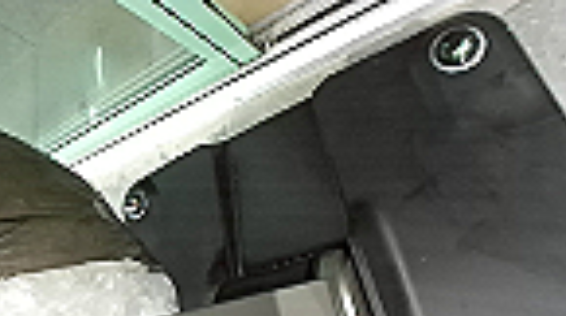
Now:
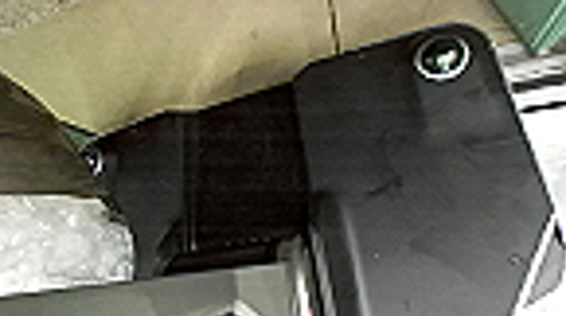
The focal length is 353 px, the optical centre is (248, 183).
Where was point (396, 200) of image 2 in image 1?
[434, 200]
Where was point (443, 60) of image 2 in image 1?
[458, 51]
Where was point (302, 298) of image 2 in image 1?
[349, 313]
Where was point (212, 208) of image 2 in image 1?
[253, 232]
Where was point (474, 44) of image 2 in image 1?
[489, 29]
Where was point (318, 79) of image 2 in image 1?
[335, 93]
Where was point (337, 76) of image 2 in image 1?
[354, 85]
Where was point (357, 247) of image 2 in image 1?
[401, 253]
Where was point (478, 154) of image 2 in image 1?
[514, 139]
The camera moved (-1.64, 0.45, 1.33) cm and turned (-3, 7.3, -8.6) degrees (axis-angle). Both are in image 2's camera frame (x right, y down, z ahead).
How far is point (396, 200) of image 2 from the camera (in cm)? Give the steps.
Same point in image 1: (434, 200)
Lens distortion: small
Corrected for the turn = (434, 200) rotated by (3, -7.3, 8.6) degrees = (377, 204)
Disparity in x = 377 - 396 = -19 px
Pixels from centre = 377 - 248 = 129 px
Depth = (focal length * move right - pixels from centre * move ahead) / disparity = (353 * (-1.64) - 129 * 1.33) / (-19) = (-578.92 - 171.57) / (-19) = -750.49 / (-19) = 39.5 cm
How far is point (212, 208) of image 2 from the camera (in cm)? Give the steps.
Same point in image 1: (253, 232)
Lens distortion: small
Corrected for the turn = (253, 232) rotated by (3, -7.3, 8.6) degrees = (202, 210)
Disparity in x = 202 - 212 = -10 px
Pixels from centre = 202 - 248 = -46 px
Depth = (focal length * move right - pixels from centre * move ahead) / disparity = (353 * (-1.64) - (-46) * 1.33) / (-10) = (-578.92 - (-61.18)) / (-10) = -517.74 / (-10) = 51.8 cm
